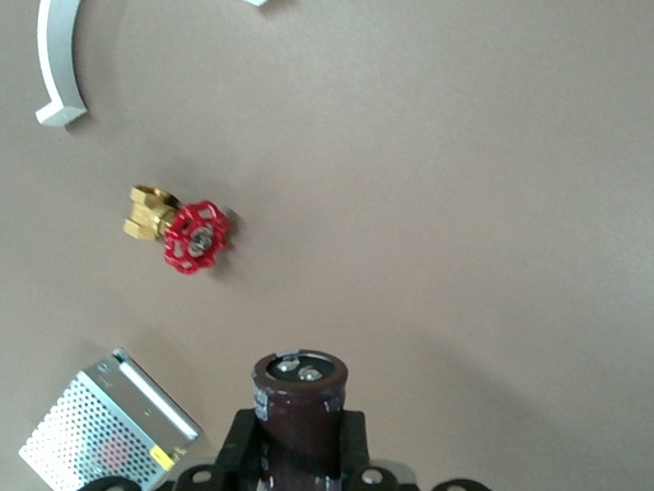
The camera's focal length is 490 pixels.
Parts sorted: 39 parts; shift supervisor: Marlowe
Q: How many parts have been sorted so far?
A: A total of 39 parts have been sorted so far.
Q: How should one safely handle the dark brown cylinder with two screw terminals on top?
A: Avoid touching or bridging the two terminals, as the part could hold an electrical charge, and grip it by its sides.
Q: What's the camera's distance to the spot at pixel 111,358 in centimetres? Number only.
A: 39.1
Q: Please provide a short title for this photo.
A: Assorted Hardware on a Plain Surface
Q: How far apart are the spot at pixel 111,358 and the capacitor at pixel 298,448 in real space, point to point in centimetres? Number only.
A: 29.9
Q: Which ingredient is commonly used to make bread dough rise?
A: Yeast
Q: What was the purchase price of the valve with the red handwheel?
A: The photo does not show any price, so I cannot tell what the valve cost.
